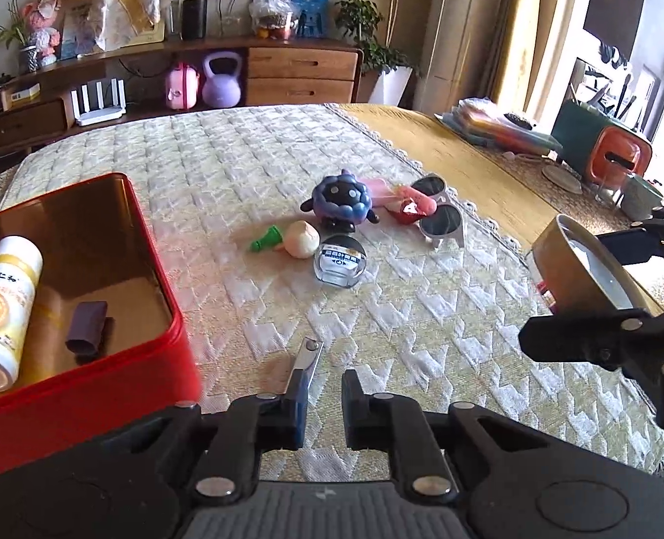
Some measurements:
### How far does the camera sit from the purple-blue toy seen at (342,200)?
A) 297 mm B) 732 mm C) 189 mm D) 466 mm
A)

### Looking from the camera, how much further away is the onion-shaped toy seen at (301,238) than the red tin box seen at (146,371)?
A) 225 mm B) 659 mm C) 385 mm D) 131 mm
D)

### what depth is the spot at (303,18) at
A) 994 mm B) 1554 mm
B)

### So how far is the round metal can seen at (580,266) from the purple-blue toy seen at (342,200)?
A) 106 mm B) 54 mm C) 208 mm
C)

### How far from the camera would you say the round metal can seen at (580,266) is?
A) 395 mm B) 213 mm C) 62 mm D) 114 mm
D)

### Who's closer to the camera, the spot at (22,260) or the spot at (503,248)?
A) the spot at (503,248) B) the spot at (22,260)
B)

